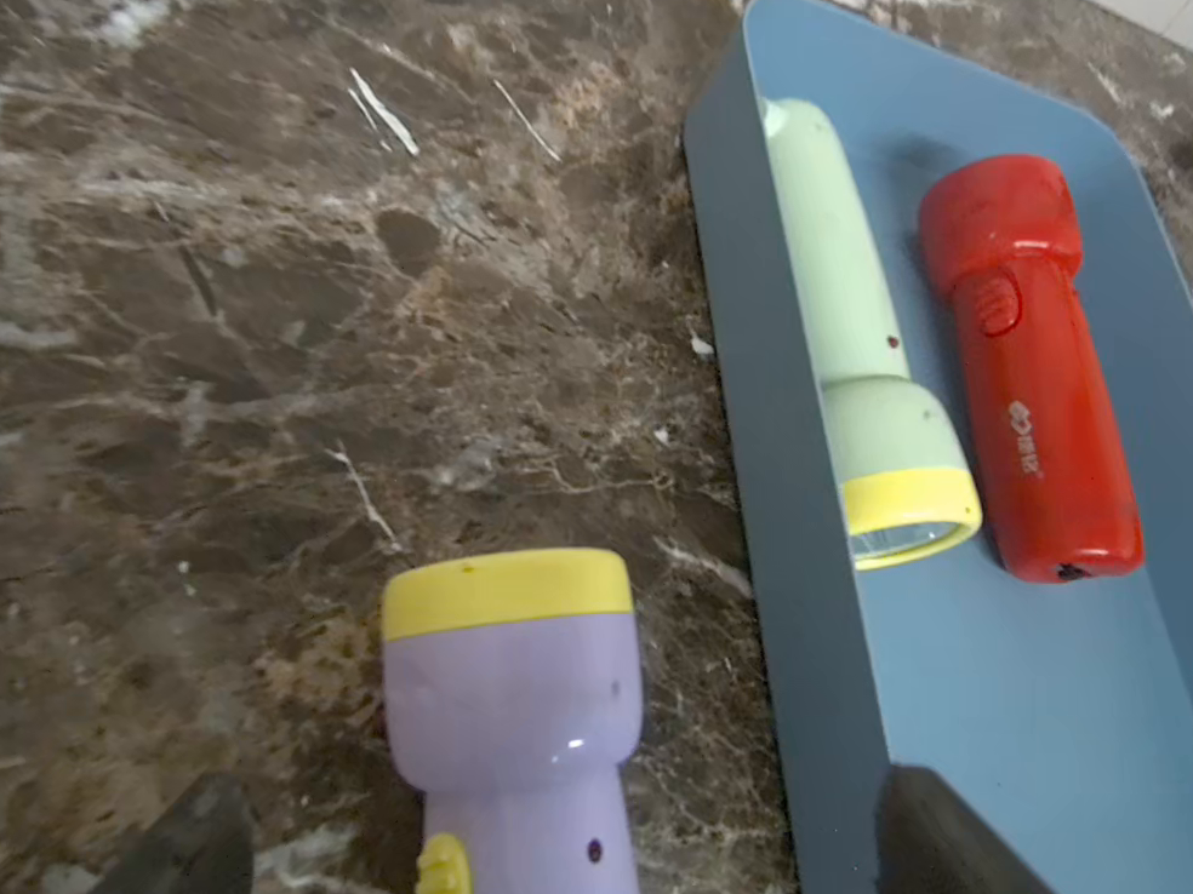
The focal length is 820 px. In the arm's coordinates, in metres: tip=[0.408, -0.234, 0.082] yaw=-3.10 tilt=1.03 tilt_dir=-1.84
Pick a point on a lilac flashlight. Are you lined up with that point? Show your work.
Lilac flashlight: at (511, 632)
Spot straight below the gripper: (442, 819)
Gap right in the picture ≈ 0.005 m
Gap up in the picture ≈ 0.025 m
Picture right, in the arm's axes = (cos(yaw), sin(yaw)) = (cos(-3.10), sin(-3.10)) = (-0.999, -0.042)
Picture up, in the arm's axes = (-sin(yaw), cos(yaw)) = (0.042, -0.999)
Move = gap right × picture right + gap up × picture up = 0.005 × (-0.999, -0.042) + 0.025 × (0.042, -0.999) = (-0.004, -0.025) m
Target = tip + move = (0.408, -0.234) + (-0.004, -0.025) = (0.404, -0.259) m
Length of the move = √((-0.004)² + (-0.025)²) = 0.025 m
Lined up (within 0.02 m)? 0.025 ≥ 0.02, so no
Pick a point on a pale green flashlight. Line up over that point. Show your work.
Pale green flashlight: at (906, 486)
Spot straight below the gripper: (442, 819)
Gap right in the picture ≈ 0.096 m
Gap up in the picture ≈ 0.059 m
Picture right, in the arm's axes = (cos(yaw), sin(yaw)) = (cos(-3.10), sin(-3.10)) = (-0.999, -0.042)
Picture up, in the arm's axes = (-sin(yaw), cos(yaw)) = (0.042, -0.999)
Move = gap right × picture right + gap up × picture up = 0.096 × (-0.999, -0.042) + 0.059 × (0.042, -0.999) = (-0.093, -0.063) m
Target = tip + move = (0.408, -0.234) + (-0.093, -0.063) = (0.315, -0.297) m
Length of the move = √((-0.093)² + (-0.063)²) = 0.112 m
Lined up to begin with (within 0.02 m)? 0.112 ≥ 0.02, so no
